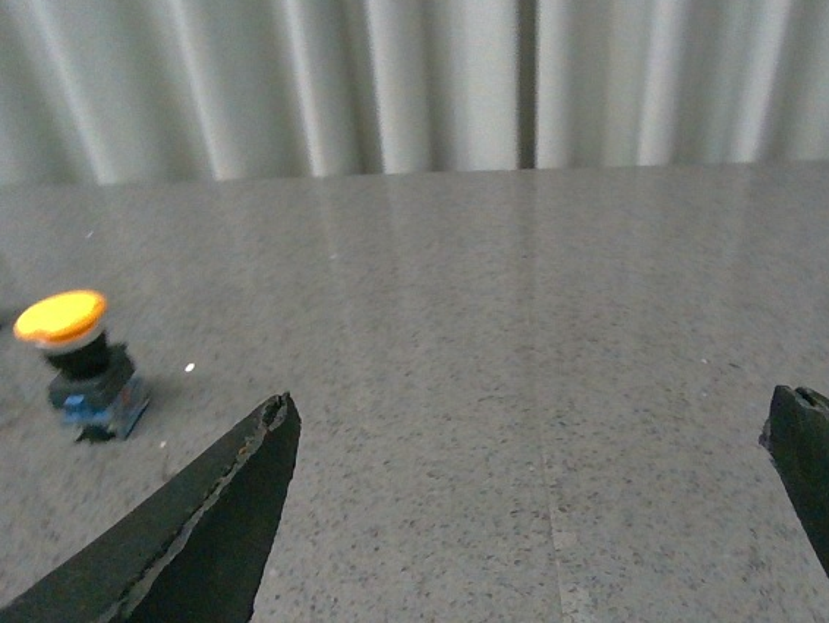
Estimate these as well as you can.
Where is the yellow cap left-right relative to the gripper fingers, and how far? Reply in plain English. 20.6 centimeters left to line up with the yellow cap.
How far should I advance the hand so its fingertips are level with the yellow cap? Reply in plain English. Something like 15.6 centimeters.
